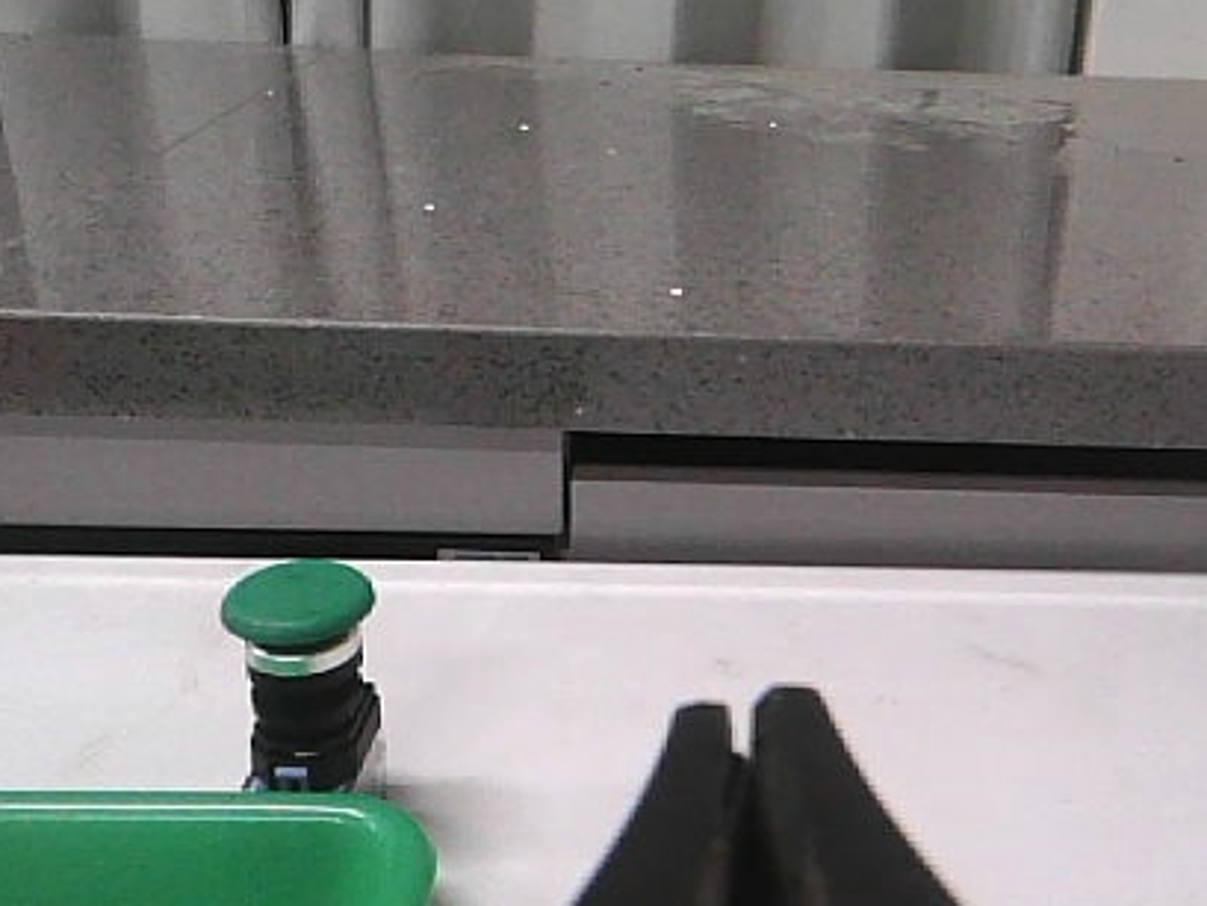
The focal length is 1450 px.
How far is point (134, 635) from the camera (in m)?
0.508
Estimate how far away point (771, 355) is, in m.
0.527
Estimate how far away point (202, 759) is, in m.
0.446
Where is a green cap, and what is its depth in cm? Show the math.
Pixel: (299, 606)
Opposite edges: (222, 606), (373, 606)
Size in pixels = 373 - 222 = 151 px
Actual size ~ 3.8 cm
Distance = focal length * actual size / size in pixels = 1450 * 3.8 / 151 = 36.5 cm
